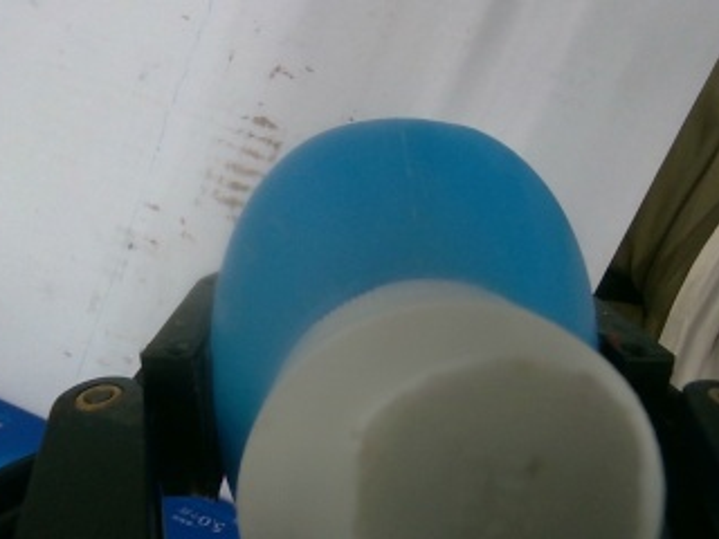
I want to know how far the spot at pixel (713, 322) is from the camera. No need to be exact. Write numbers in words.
Fifteen inches
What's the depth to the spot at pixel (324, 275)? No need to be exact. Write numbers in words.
Three inches
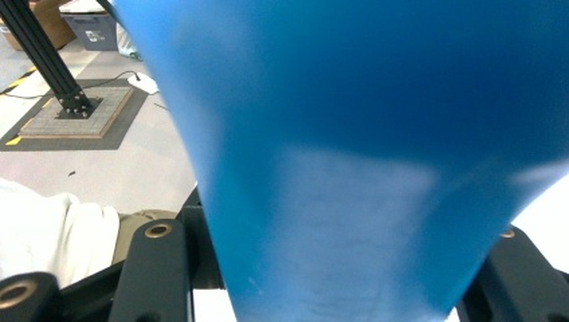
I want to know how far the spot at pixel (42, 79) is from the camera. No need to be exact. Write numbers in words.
Sixty-six inches
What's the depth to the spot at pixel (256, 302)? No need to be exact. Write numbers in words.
Three inches
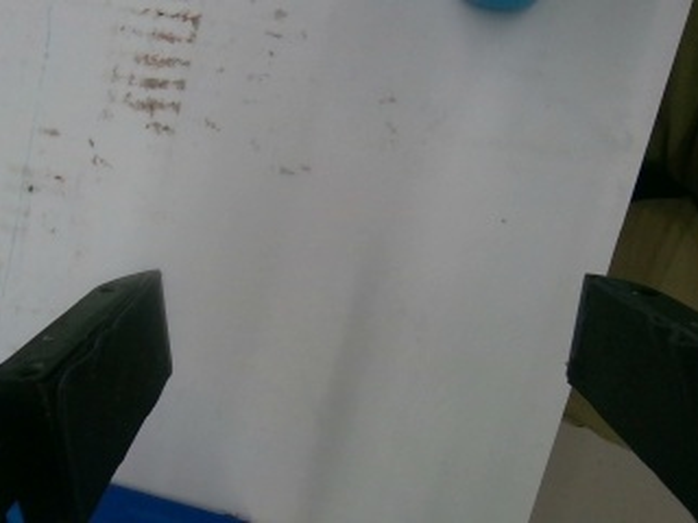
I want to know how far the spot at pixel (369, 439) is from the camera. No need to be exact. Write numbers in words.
Ten inches
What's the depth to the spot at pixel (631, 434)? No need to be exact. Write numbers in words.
Three inches
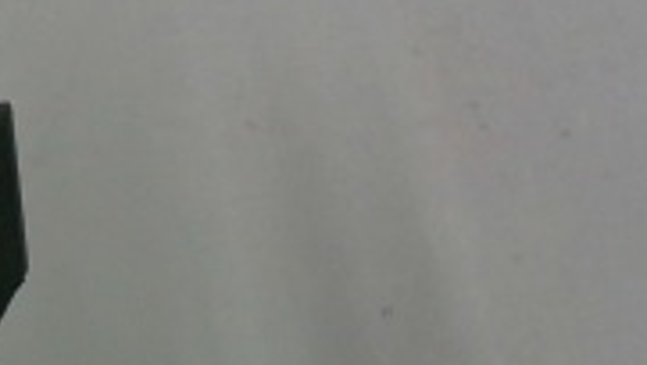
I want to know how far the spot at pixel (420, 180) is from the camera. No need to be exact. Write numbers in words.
Eight inches
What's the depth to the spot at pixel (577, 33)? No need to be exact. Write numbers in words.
Eight inches
